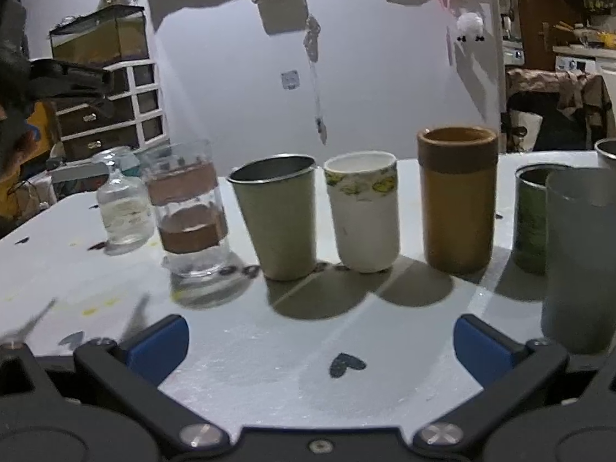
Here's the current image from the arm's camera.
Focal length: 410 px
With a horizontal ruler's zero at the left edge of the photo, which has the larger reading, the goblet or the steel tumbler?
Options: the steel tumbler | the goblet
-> the steel tumbler
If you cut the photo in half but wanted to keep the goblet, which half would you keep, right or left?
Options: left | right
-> left
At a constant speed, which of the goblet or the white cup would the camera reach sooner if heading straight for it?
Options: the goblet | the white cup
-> the white cup
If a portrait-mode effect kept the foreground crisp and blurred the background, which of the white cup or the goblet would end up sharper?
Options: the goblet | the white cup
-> the white cup
